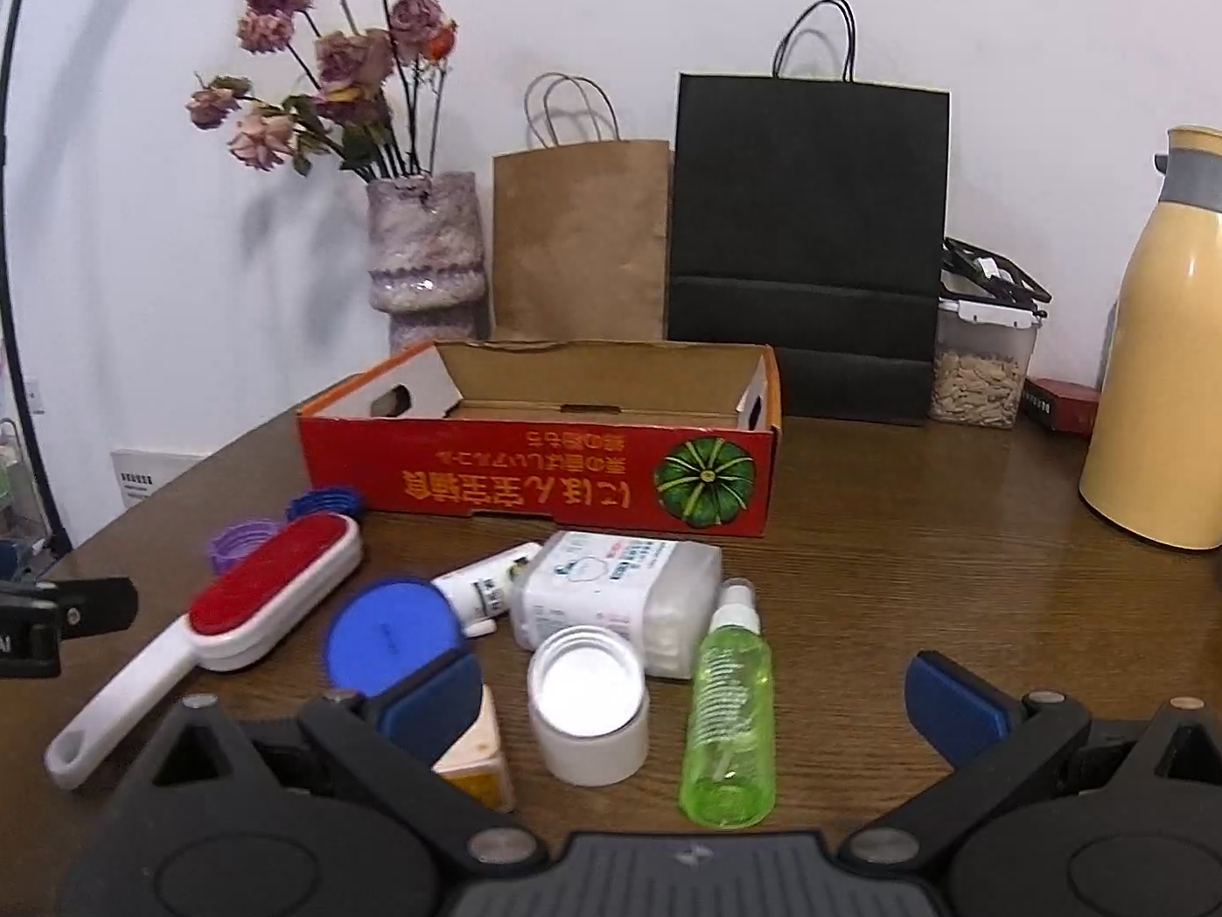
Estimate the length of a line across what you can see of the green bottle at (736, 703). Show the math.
Actual size ≈ 3.0 cm
Endpoints: (692, 703), (772, 703)
Size in pixels = 772 − 692 = 80 px
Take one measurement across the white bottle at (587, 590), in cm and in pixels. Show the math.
Actual size ≈ 8.7 cm
Endpoints: (517, 575), (709, 616)
Size in pixels = √((709 − 517)² + (616 − 575)²) = 196 px
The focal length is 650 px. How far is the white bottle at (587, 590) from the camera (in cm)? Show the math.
Depth = focal length × actual size / size in pixels = 650 × 8.7 / 196 = 28.9 cm
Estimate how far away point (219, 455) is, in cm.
50.5
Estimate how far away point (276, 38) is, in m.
0.448
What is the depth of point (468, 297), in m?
0.640
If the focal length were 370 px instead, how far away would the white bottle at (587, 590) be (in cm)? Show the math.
Depth = focal length × actual size / size in pixels = 370 × 8.7 / 196 = 16.4 cm
